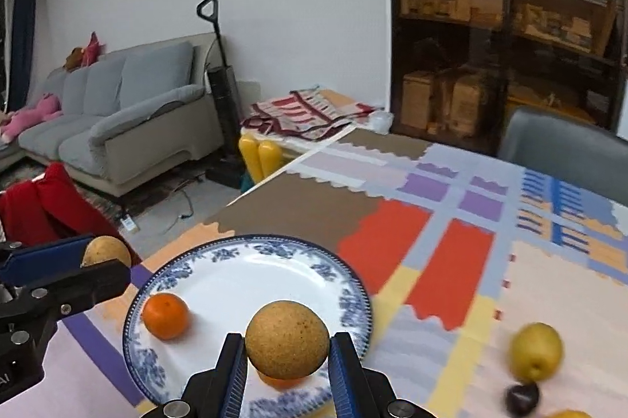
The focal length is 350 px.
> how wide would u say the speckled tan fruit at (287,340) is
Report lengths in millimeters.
27
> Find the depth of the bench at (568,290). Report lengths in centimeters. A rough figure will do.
29
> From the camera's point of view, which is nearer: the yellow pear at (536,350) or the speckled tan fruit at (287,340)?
speckled tan fruit
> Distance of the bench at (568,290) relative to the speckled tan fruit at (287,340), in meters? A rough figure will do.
0.35
